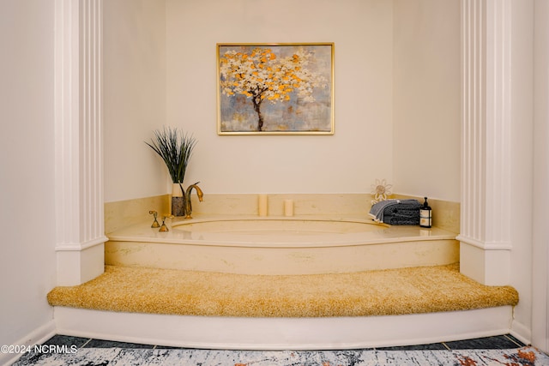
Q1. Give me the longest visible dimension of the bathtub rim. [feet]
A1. 6 feet

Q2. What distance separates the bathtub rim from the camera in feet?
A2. 6 feet

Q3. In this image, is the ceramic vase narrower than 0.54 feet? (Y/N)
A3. Y

